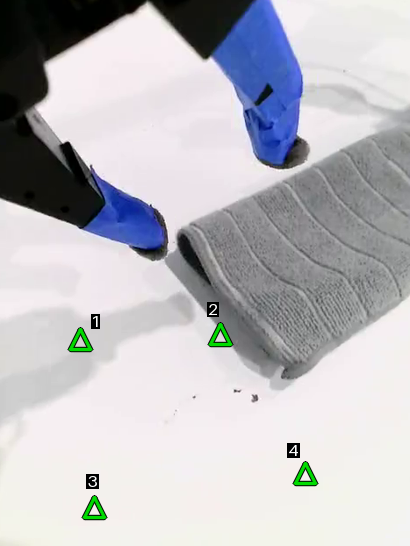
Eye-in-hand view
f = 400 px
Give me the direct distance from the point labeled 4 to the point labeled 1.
I get 12.2 centimetres.
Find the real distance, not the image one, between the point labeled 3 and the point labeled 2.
Estimated: 9.5 centimetres.
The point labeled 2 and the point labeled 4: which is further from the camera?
That would be the point labeled 2.
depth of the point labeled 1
It's 20.0 centimetres away.
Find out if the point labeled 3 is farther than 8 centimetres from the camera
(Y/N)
Y.
